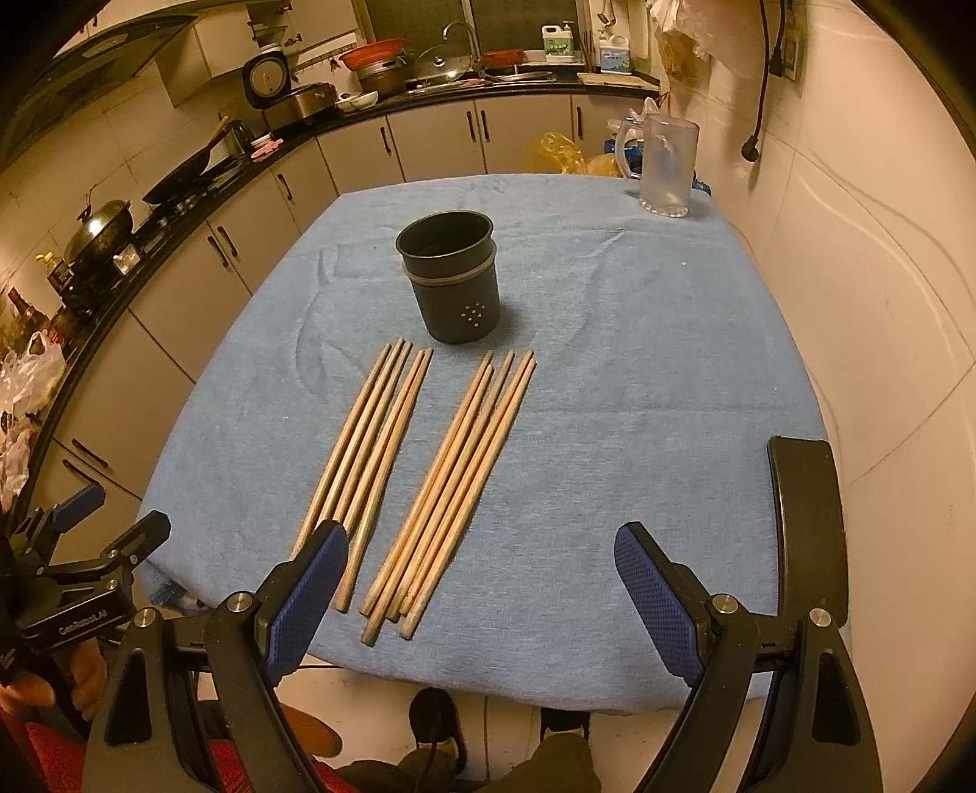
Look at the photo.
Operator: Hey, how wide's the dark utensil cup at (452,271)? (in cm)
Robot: Roughly 7.0 cm
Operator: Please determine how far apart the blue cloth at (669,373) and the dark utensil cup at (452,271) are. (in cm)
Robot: Roughly 20.0 cm
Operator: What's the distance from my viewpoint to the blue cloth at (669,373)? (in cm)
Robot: Roughly 29.2 cm
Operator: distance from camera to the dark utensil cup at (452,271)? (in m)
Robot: Roughly 0.271 m
